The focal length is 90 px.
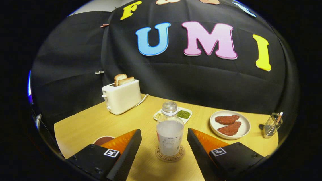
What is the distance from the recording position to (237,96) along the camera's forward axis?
0.45 meters

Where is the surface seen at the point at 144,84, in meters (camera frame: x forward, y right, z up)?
(0.771, -0.140, 0.063)

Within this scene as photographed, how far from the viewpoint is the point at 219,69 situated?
469 mm

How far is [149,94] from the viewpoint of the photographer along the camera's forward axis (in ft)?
2.56

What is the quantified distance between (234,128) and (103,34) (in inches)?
59.06

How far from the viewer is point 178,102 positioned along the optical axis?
1.826 ft

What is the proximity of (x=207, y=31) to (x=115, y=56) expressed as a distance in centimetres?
88.2

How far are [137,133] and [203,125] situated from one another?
0.928 ft

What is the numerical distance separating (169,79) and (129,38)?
1.957 feet

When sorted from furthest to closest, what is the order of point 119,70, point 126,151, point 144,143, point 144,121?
1. point 119,70
2. point 144,121
3. point 144,143
4. point 126,151

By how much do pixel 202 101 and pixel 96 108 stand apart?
2.527 ft

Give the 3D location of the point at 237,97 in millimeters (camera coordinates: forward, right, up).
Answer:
(455, 496, -53)

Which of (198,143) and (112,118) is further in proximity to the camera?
(112,118)

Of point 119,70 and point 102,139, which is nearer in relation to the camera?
point 102,139

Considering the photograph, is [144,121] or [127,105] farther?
[127,105]

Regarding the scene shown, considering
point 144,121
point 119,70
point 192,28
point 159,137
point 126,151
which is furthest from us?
point 119,70

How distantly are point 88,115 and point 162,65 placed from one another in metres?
0.66

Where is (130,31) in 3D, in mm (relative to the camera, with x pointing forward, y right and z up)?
(674, -298, 647)

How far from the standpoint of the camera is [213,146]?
75 millimetres

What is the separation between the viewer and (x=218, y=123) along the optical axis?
0.988ft

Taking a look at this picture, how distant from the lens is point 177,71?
60.8 cm

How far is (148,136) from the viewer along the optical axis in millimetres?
294

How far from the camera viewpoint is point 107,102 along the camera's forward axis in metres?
0.45
